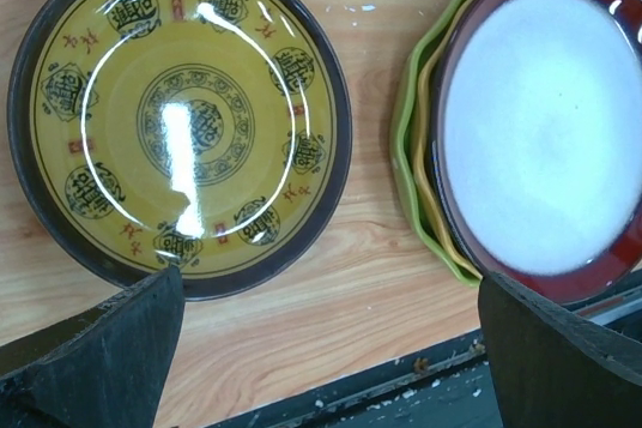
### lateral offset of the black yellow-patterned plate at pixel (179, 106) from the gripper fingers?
left by 3 inches

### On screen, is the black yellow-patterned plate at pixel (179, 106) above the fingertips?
yes

